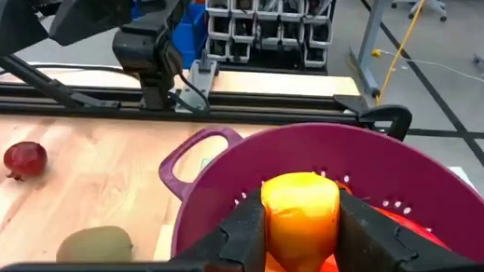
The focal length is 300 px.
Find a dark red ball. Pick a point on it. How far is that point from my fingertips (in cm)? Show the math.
Where the fingertips would meet: pixel (296, 199), depth ≈ 10.9 cm
Dark red ball: pixel (25, 156), depth ≈ 40.2 cm
Ahead = object depth - fingertip depth = 40.2 - 10.9 = 29.3 cm
Right of the fingertips ≈ -33.7 cm
Down from the fingertips ≈ -0.8 cm
Distance = √(ahead² + right² + down²) = √(29.3² + (-33.7)² + (-0.8)²) = 44.7 cm
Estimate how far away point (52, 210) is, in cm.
38.5
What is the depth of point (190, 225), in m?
0.139
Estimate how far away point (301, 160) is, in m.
0.191
